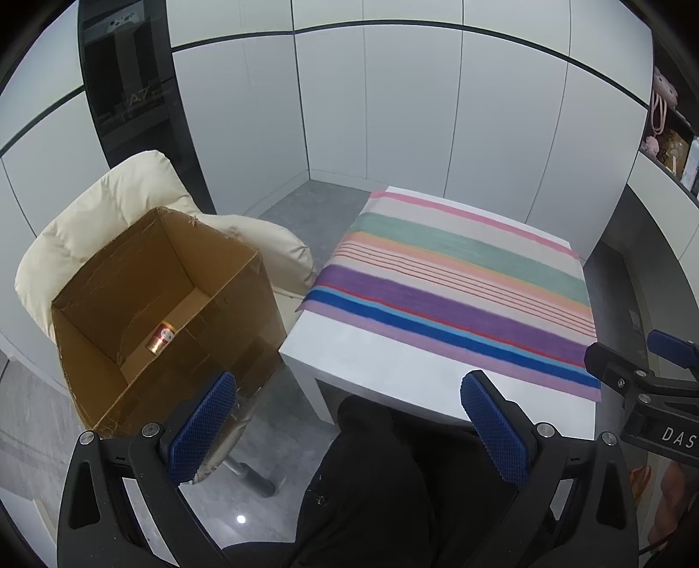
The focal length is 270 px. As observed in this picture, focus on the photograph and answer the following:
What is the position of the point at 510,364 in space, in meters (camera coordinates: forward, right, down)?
(0.356, 0.256, 0.108)

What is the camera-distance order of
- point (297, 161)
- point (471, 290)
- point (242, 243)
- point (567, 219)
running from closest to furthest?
point (242, 243), point (471, 290), point (567, 219), point (297, 161)

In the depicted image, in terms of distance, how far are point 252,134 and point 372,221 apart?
0.997 m

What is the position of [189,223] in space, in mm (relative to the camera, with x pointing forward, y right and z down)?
(336, -233, -106)

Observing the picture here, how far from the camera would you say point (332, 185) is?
1625 millimetres

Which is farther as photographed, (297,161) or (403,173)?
(297,161)

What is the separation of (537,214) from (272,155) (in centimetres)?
145.2

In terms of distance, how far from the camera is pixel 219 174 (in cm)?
107.1

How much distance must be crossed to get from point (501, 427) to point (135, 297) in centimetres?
57.4

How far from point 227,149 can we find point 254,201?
1.184ft

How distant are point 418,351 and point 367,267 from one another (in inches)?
7.48

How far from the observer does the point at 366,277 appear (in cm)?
48.0

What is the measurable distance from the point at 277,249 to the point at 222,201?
36.69 inches

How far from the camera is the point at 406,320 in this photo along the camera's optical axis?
1.374 feet

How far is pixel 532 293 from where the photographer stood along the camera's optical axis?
0.441 metres

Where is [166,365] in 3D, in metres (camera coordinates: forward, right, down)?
(0.206, -0.172, 0.067)

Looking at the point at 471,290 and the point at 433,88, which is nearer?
the point at 471,290

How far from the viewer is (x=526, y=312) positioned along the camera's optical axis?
0.414 metres

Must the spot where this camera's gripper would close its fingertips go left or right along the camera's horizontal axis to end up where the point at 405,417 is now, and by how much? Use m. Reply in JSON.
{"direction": "right", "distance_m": 0.084}

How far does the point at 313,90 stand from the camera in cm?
119.0

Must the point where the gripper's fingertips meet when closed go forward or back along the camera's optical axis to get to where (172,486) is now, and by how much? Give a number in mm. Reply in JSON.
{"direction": "back", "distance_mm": 89}

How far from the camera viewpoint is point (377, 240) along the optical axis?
0.545 meters

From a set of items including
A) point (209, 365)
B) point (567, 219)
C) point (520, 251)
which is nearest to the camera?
point (209, 365)

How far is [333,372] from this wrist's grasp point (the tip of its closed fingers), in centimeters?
25.0

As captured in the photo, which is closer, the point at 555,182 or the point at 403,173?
the point at 555,182

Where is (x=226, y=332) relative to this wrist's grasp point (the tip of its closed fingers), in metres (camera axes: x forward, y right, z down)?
(0.140, -0.133, 0.006)

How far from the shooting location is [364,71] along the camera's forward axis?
98.8 cm
